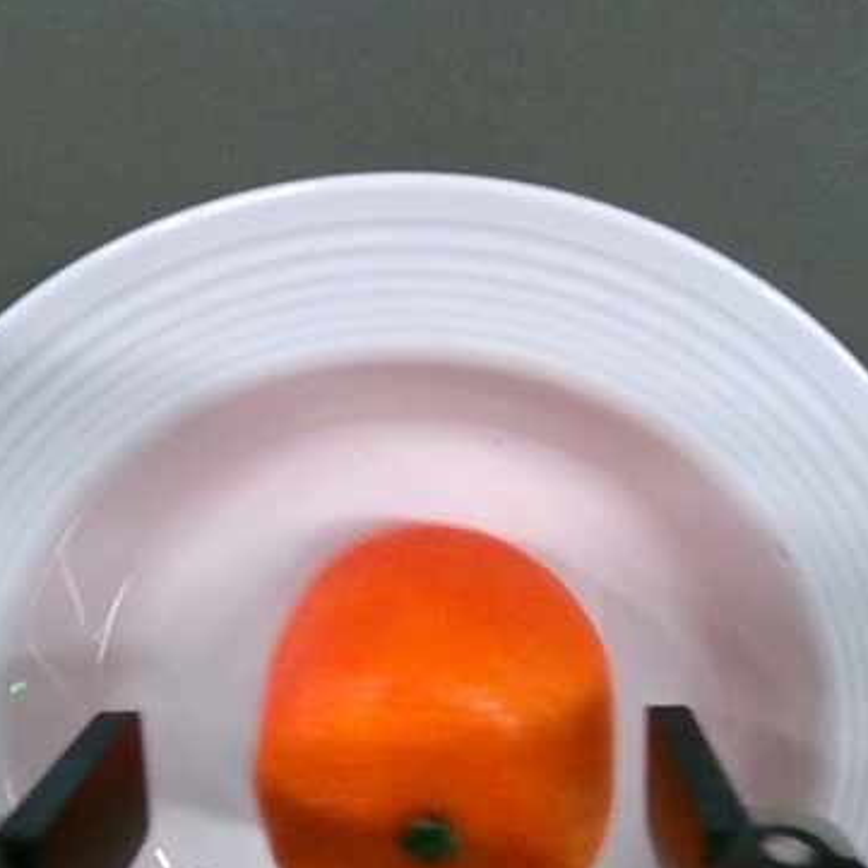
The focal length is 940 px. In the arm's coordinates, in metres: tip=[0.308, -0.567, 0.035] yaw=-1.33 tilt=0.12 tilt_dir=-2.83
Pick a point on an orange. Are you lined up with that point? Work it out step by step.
Orange: at (431, 732)
Spot straight below the gripper: (398, 776)
Gap right in the image ≈ 0.007 m
Gap up in the image ≈ 0.023 m
Image right, in the arm's axes = (cos(yaw), sin(yaw)) = (cos(-1.33), sin(-1.33)) = (0.238, -0.971)
Image up, in the arm's axes = (-sin(yaw), cos(yaw)) = (0.971, 0.238)
Move = gap right × image right + gap up × image up = 0.007 × (0.238, -0.971) + 0.023 × (0.971, 0.238) = (0.024, -0.001) m
New position = tip + move = (0.308, -0.567) + (0.024, -0.001) = (0.332, -0.568) m
Distance to move = √(0.024² + (-0.001)²) = 0.024 m
Lined up (within 0.02 m)? 0.024 ≥ 0.02, so no
